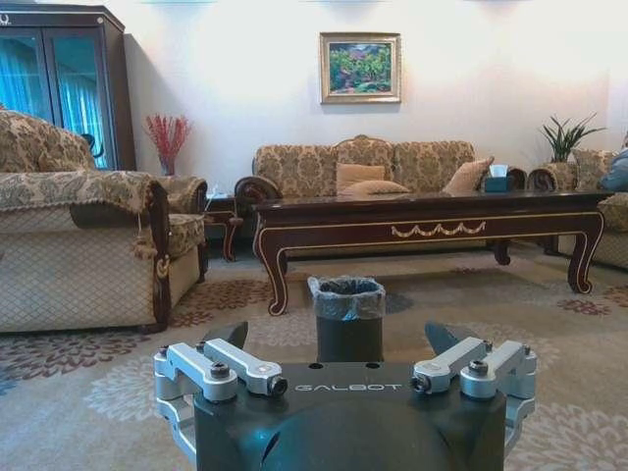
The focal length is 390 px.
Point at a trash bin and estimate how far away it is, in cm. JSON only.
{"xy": [347, 313], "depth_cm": 116.6}
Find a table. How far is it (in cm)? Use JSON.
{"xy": [432, 211], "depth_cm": 180.1}
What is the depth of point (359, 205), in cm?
174.3
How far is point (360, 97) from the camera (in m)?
3.809
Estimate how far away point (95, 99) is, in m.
3.289
